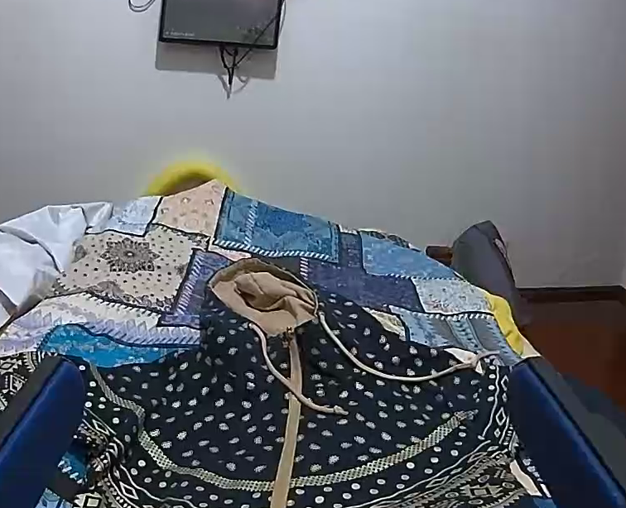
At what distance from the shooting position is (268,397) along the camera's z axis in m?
0.624

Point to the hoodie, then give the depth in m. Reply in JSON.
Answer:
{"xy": [296, 469], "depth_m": 0.486}

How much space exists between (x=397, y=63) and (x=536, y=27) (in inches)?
26.15

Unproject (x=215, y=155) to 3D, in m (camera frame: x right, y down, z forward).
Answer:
(-0.355, -0.357, 1.814)

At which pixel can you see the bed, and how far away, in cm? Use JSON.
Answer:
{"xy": [378, 280], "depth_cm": 94.4}

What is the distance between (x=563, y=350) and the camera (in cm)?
193.8

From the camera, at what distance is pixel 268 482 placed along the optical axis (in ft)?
1.543

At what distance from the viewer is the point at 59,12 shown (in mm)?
1510

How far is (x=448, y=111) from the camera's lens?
6.236ft

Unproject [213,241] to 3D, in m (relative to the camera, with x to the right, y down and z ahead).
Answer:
(-0.200, -0.025, 1.012)

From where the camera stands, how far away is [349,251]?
107.9cm

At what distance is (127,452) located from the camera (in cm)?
51.6

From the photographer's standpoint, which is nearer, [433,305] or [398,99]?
[433,305]

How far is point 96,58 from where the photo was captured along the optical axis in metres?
1.602

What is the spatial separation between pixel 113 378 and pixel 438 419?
0.416 m

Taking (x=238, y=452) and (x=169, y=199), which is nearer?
(x=238, y=452)

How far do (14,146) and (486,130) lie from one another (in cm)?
186.6

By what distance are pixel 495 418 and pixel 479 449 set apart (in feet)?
0.219

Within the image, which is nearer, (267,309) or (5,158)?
(267,309)
